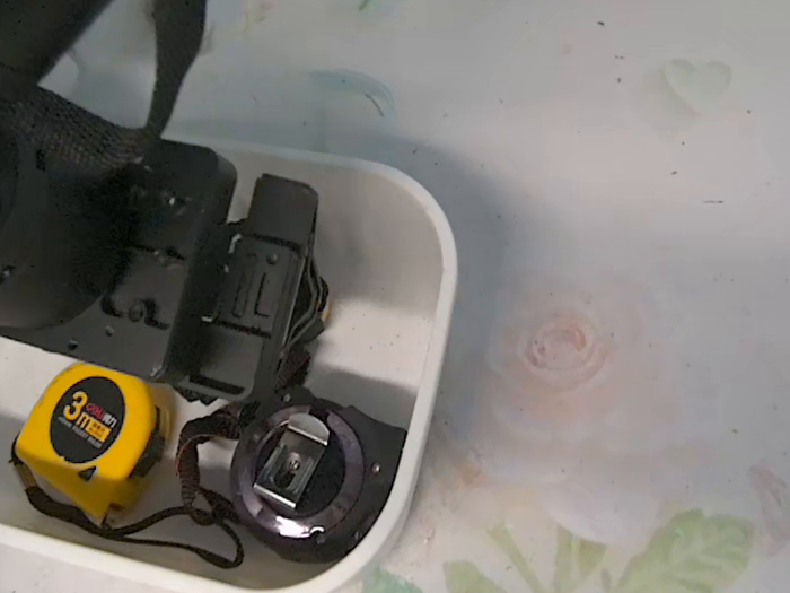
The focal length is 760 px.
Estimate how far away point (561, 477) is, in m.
0.32
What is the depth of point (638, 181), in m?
0.38
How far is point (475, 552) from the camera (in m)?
0.31
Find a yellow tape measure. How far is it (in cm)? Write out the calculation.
Position in the image: (93, 437)
Edge pixels: (38, 403), (152, 468)
Apparent size = √((152 - 38)² + (468 - 403)²) = 131 px
Actual size ≈ 6.0 cm
Distance from the camera = focal length × actual size / apparent size = 760 × 6.0 / 131 = 34.8 cm
